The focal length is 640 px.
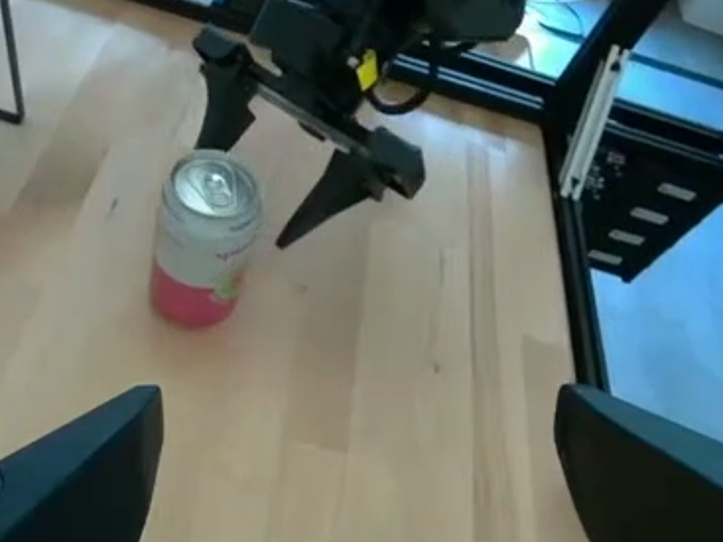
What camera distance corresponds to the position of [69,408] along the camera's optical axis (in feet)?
1.28

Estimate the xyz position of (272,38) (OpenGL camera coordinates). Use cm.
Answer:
(-5.4, 13.9, -38.5)

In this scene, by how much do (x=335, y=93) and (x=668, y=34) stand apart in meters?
3.19

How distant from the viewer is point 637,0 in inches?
25.18

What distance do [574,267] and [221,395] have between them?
36.5 cm

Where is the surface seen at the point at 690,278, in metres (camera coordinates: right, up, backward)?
(0.995, -0.027, -2.058)

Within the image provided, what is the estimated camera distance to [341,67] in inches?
15.33

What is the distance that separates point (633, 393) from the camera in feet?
5.57

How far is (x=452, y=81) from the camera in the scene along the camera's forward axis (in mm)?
723

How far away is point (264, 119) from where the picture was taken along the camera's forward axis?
0.61 meters

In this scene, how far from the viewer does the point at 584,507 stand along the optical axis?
0.323 ft

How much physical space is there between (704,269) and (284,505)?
204.5 cm

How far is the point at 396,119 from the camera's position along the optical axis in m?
0.68

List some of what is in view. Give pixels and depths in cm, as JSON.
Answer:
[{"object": "can", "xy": [205, 235], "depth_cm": 37.9}]

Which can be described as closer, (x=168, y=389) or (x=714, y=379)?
(x=168, y=389)

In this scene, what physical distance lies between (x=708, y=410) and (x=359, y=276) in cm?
155.4

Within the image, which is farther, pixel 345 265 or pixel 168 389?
pixel 345 265

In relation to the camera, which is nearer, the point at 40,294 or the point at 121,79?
the point at 40,294
